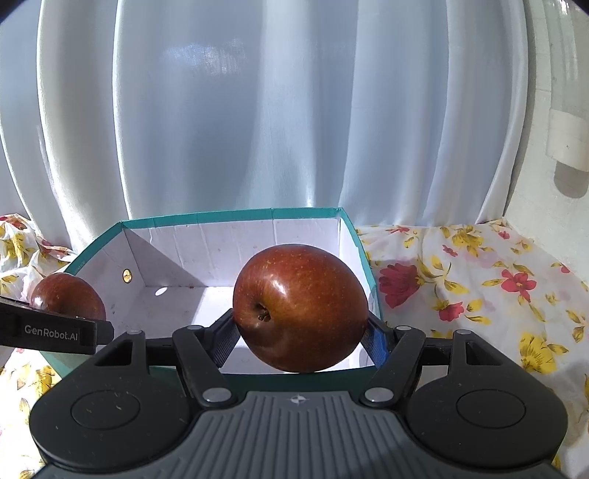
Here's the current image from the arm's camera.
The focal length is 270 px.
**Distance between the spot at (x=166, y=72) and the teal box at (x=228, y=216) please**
22.7 cm

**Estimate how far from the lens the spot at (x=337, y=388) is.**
11.0 cm

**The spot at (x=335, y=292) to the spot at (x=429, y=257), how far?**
34.1 cm

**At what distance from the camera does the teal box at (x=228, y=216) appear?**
30.1 cm

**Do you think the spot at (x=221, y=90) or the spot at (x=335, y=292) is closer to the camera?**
The spot at (x=335, y=292)

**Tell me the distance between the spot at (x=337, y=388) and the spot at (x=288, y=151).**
34.1 cm

